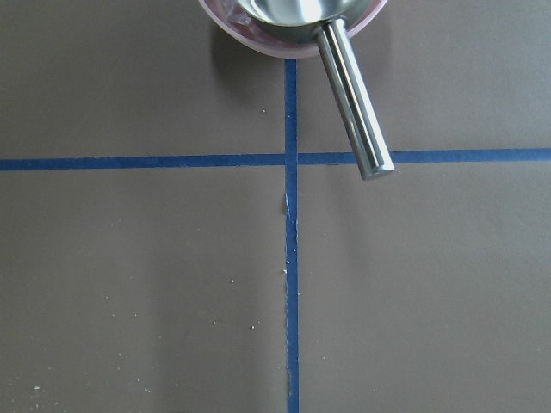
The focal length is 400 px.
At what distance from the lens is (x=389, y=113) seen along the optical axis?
13.02 inches

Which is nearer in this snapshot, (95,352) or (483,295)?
(483,295)

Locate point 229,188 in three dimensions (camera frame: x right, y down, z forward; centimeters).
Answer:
(-4.1, -1.4, 34.2)

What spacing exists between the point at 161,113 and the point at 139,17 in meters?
0.09

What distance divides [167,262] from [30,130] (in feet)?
0.56

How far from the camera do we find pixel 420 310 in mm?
332

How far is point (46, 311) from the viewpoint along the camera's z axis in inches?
14.03

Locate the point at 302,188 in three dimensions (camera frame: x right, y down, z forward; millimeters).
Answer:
(22, -15, 337)

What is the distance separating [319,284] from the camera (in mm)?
338

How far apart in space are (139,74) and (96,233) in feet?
0.47

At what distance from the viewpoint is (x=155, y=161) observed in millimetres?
346

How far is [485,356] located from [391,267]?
107 mm

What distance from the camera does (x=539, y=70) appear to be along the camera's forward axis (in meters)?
0.32

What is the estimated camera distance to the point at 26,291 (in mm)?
357

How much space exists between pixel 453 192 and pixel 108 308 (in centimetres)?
31.3

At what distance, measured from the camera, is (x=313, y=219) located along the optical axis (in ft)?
1.11

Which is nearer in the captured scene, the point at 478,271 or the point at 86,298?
the point at 478,271

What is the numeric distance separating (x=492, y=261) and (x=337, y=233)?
0.13 meters

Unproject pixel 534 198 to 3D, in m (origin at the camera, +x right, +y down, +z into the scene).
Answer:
(0.210, -0.006, 0.324)

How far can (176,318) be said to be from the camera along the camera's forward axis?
1.141 ft

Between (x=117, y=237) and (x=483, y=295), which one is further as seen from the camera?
(x=117, y=237)
